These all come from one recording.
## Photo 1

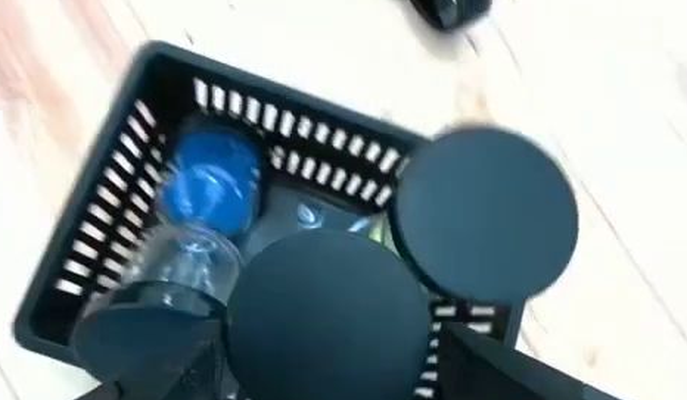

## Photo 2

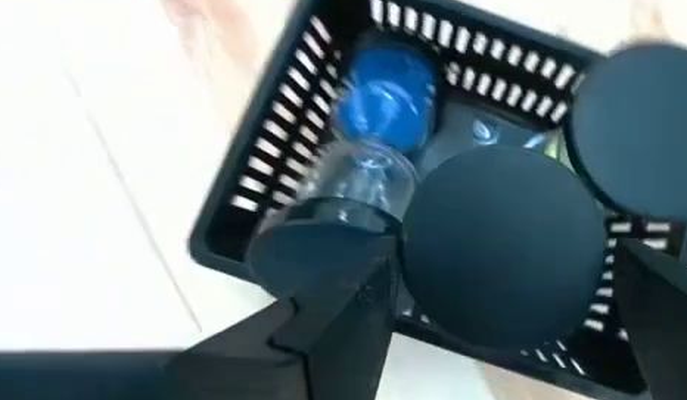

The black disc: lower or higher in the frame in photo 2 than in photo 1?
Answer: Higher
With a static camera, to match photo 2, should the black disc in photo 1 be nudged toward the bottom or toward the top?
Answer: Toward the top
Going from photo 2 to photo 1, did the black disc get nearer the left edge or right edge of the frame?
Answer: Left edge
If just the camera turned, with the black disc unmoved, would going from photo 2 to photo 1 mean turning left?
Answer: No
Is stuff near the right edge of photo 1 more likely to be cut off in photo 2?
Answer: Yes
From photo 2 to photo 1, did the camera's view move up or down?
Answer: Up
